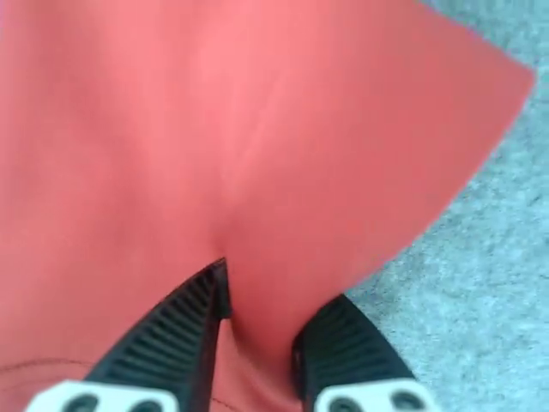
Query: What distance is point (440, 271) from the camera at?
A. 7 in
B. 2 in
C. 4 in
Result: A
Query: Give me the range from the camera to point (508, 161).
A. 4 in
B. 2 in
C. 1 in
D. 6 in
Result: D
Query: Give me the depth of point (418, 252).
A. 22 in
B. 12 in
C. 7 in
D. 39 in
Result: C
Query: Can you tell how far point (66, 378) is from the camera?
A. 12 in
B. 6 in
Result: B
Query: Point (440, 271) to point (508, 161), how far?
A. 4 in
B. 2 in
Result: B
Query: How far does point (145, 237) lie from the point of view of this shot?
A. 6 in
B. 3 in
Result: A
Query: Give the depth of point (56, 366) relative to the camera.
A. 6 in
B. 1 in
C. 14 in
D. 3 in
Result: A
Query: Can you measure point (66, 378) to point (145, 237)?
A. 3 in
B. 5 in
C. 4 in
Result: A
